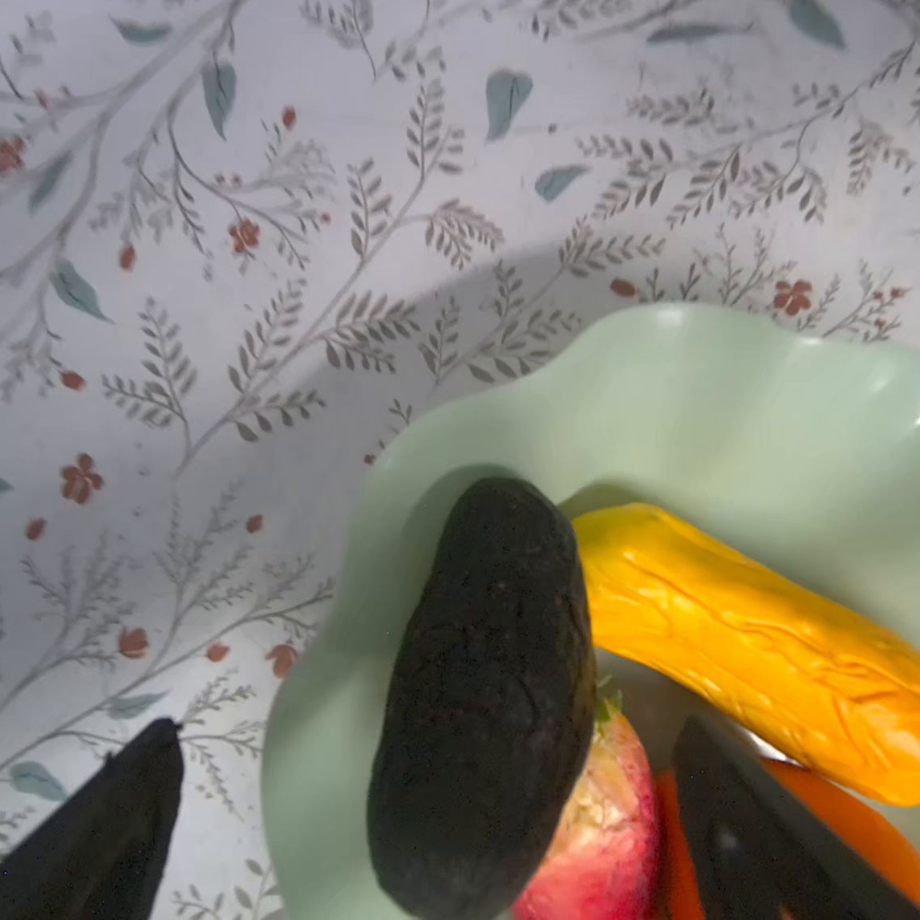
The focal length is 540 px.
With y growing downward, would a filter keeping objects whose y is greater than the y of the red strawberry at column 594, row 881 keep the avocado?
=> no
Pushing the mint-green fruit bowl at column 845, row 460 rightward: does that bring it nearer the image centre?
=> no
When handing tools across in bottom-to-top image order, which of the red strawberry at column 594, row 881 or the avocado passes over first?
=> the red strawberry
